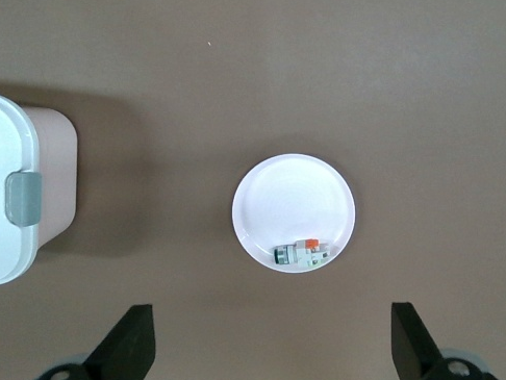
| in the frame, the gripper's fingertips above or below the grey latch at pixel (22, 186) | below |
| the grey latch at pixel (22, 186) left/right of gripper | left |
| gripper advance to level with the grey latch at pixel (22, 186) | 30.9 centimeters |
